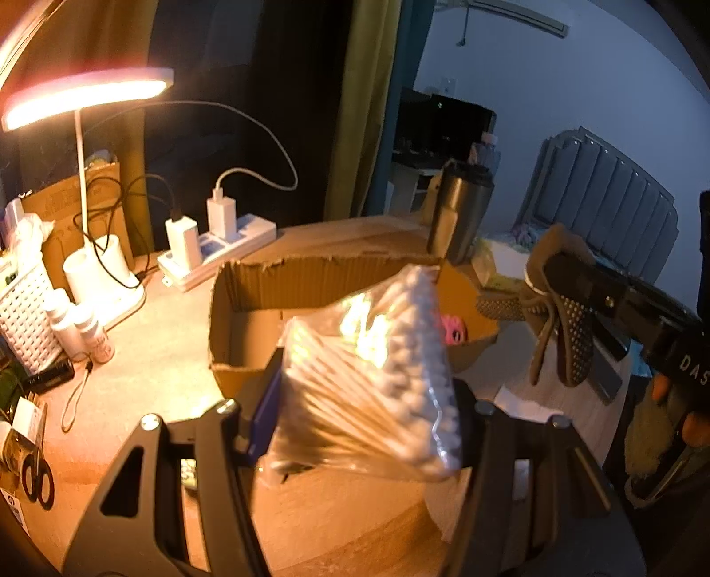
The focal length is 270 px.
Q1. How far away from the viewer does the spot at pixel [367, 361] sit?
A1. 8.3 cm

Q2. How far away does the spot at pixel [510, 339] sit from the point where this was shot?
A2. 32.3 cm

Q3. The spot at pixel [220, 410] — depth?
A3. 6.9 cm

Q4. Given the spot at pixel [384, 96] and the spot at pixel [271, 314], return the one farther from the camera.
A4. the spot at pixel [384, 96]

